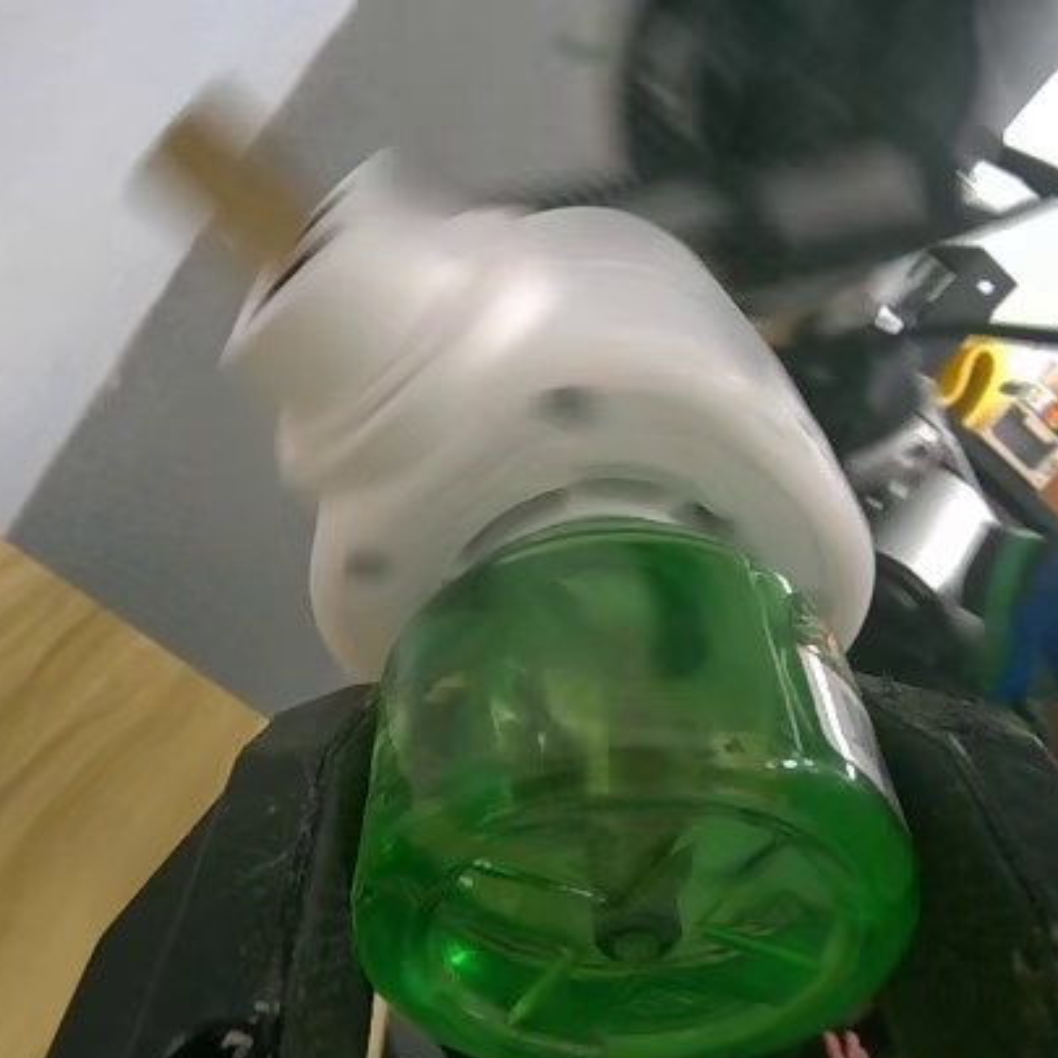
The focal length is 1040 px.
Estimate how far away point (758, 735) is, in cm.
7.0
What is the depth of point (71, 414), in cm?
65.5
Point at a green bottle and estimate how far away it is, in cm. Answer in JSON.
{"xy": [638, 863], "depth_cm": 7.3}
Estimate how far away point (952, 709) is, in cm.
8.1
